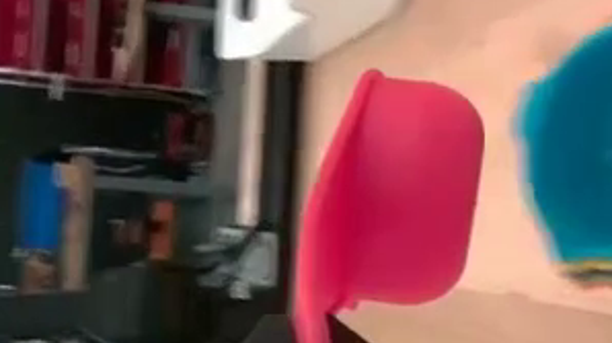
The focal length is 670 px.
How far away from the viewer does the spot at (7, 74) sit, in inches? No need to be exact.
about 167 in
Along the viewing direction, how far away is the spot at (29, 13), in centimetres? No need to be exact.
about 423 cm
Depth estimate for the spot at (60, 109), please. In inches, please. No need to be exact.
about 170 in
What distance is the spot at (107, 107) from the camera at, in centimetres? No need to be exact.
about 438 cm
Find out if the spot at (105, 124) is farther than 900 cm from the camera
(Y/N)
N
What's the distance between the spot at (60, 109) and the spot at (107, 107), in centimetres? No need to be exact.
about 31 cm
